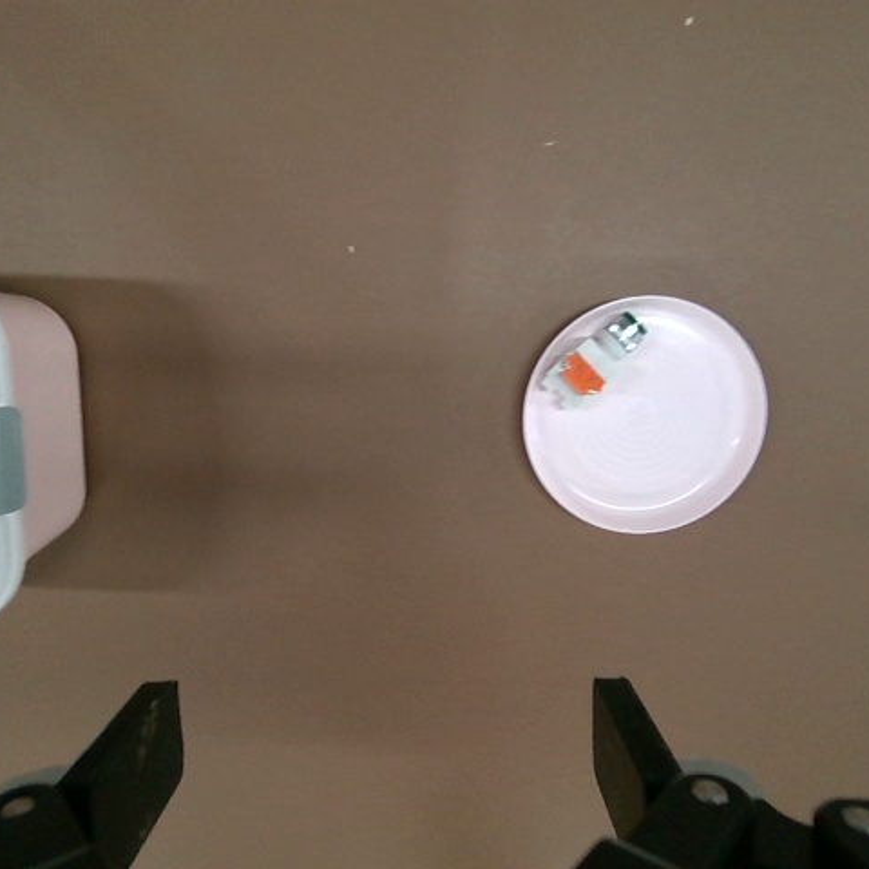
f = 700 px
Test item: indicate whether the pink plate @ (647, 413) is located left or right of the gripper. Use a full sentence. To grasp the pink plate @ (647, 413), the jaws have to slide right.
How far must the jaws travel forward to reach the level of the pink plate @ (647, 413)? A rough figure will do. Use a full sentence. Projected onto the approach axis, the distance from the fingertips to the pink plate @ (647, 413) comes to 39 cm.
Based on the wrist camera, what up or down move of the end effector aligns it with the pink plate @ (647, 413)? A rough figure will do. Use a full sentence. Looking through the wrist camera, the vertical separation between the gripper's forward line and the pink plate @ (647, 413) is 3 cm up.
